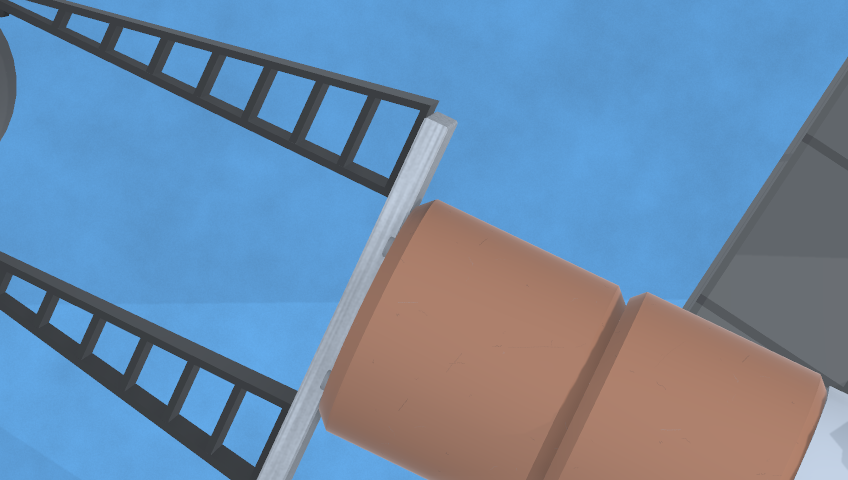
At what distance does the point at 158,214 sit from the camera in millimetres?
1885

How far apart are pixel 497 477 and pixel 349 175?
0.077 meters

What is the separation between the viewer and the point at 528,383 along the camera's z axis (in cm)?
74.0

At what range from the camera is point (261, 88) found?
76.3cm

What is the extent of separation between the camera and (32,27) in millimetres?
1884

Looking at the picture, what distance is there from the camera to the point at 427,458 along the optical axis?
75.3 centimetres

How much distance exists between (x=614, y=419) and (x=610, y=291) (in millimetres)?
35

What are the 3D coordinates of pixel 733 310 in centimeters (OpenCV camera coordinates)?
(8.7, 2.0, 93.8)

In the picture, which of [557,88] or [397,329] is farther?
[557,88]

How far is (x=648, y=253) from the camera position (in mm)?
1886

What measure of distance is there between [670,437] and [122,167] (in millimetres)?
1174

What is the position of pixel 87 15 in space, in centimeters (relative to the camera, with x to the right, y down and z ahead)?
(-7.8, -5.2, 76.8)

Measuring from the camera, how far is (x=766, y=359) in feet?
2.476

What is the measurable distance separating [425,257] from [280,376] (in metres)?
1.145

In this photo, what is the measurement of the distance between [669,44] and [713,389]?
1.155 metres

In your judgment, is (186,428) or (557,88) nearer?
(186,428)

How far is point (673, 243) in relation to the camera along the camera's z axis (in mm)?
1886

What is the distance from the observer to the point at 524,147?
188.5 centimetres

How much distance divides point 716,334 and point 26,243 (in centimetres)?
116.7

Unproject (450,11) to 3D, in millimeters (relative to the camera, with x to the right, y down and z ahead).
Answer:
(15, -129, 1884)
